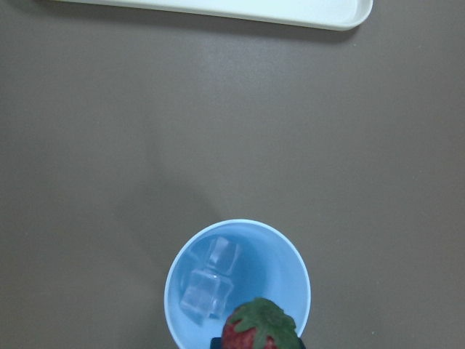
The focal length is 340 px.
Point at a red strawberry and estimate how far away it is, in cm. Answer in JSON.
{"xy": [259, 325], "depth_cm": 13.0}
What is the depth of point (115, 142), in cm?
25.2
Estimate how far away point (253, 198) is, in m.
0.268
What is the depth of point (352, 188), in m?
0.287
